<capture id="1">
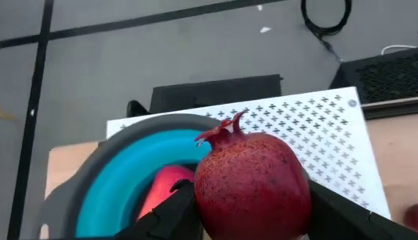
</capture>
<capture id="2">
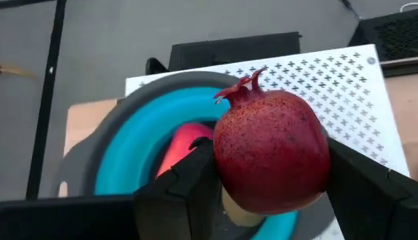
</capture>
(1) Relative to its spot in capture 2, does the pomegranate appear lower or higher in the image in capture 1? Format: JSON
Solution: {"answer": "lower"}
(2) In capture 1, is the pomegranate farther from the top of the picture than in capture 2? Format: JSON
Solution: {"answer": "yes"}
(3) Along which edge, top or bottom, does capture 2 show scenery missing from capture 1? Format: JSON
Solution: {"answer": "bottom"}
